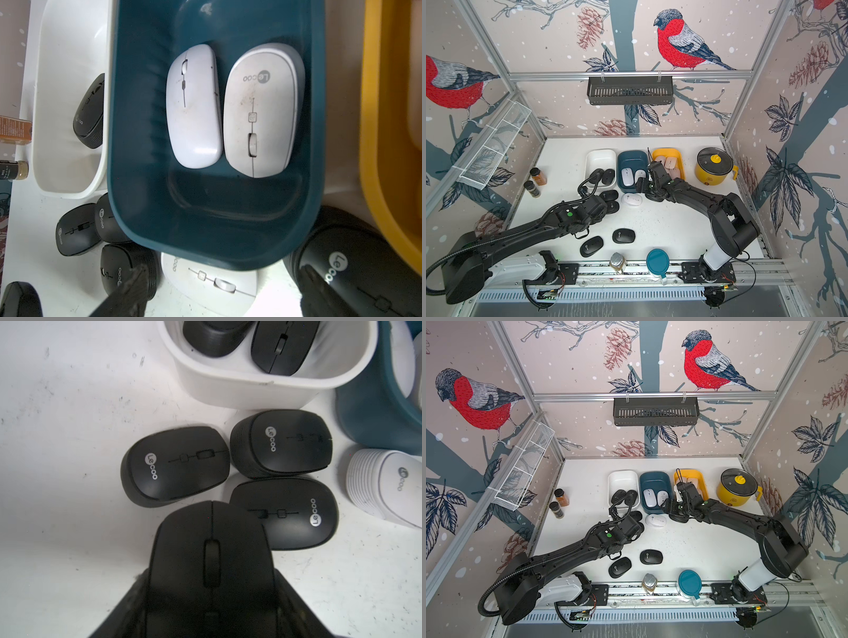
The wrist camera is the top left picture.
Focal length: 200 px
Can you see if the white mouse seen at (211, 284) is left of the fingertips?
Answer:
yes
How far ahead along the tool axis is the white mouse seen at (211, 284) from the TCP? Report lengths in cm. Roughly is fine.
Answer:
4 cm more.
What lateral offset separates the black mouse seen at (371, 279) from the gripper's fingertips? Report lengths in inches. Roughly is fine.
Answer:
3 in to the right to line up with the black mouse seen at (371, 279).
